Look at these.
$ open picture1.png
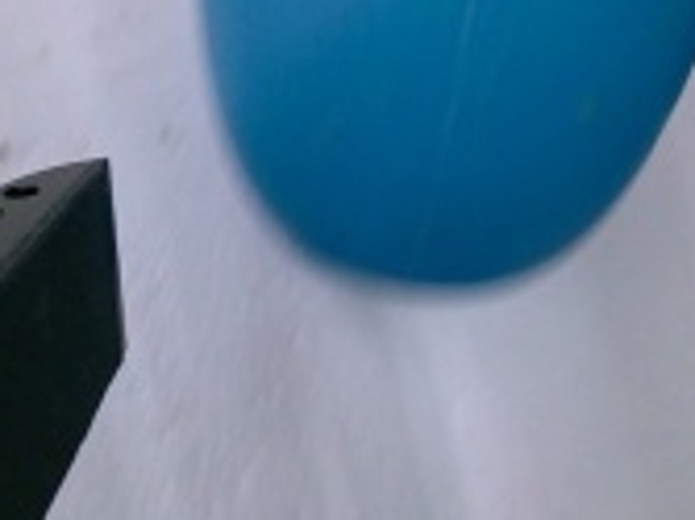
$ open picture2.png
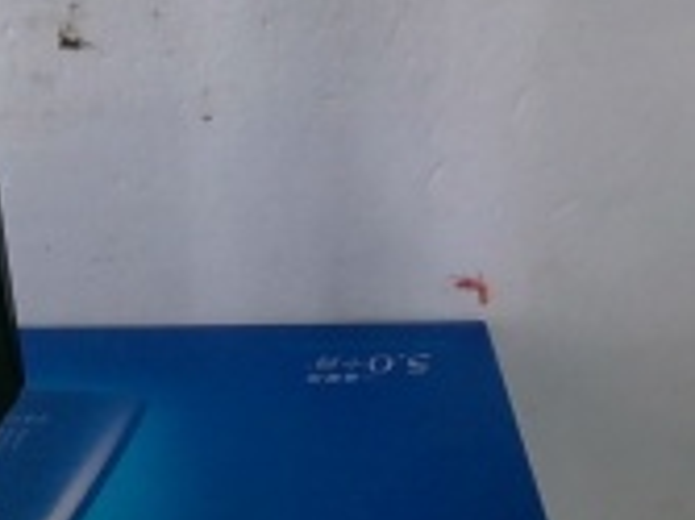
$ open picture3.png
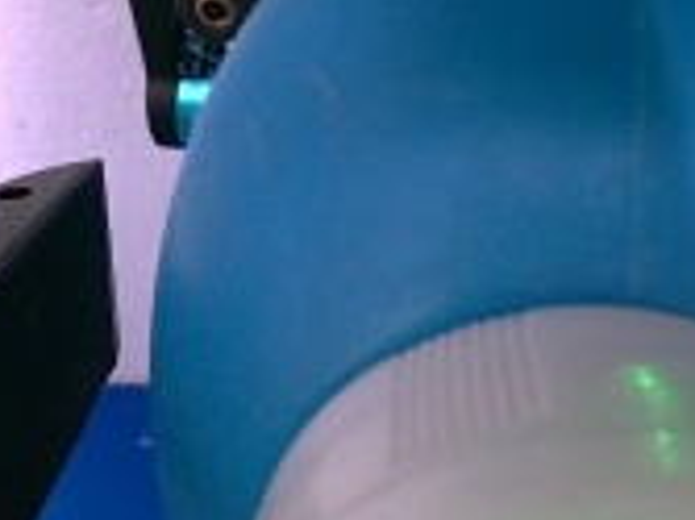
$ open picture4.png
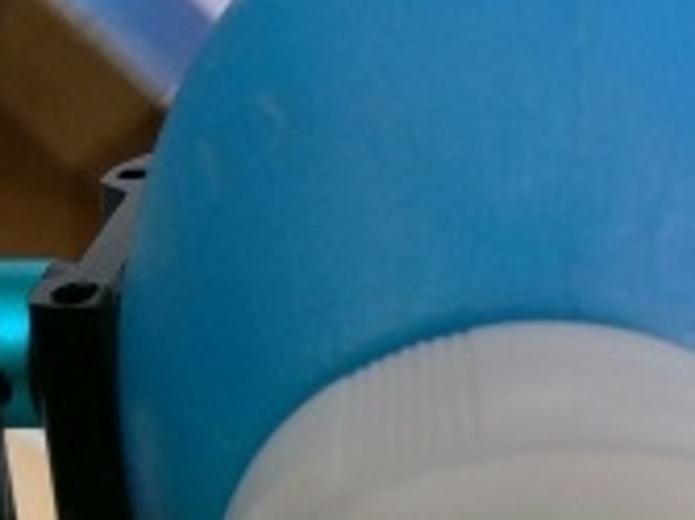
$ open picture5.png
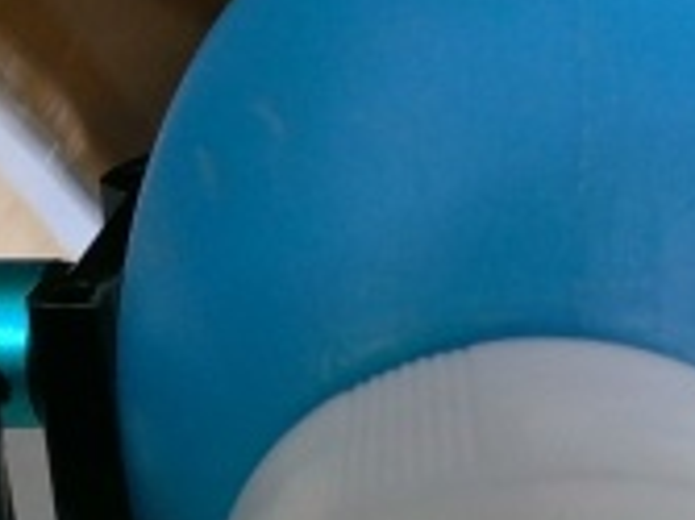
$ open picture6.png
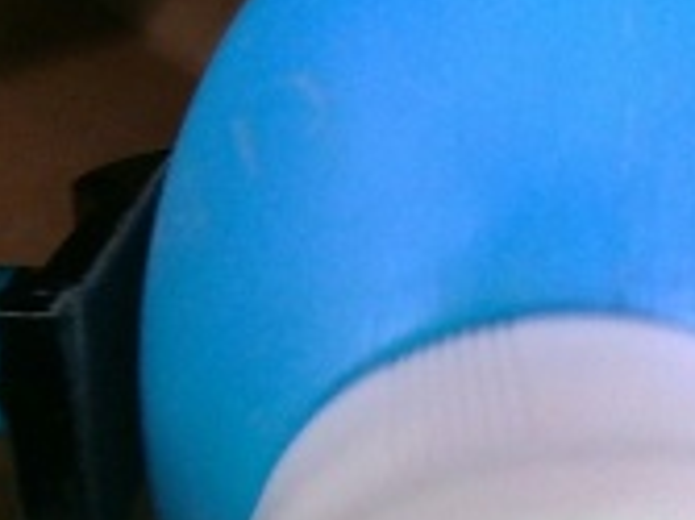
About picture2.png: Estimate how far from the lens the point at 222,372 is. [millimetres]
I'd estimate 242mm.
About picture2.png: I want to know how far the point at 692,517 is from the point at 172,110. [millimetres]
Around 203mm, point to point.
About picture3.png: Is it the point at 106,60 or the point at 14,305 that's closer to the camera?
The point at 14,305.
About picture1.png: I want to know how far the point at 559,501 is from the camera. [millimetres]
Its depth is about 235mm.
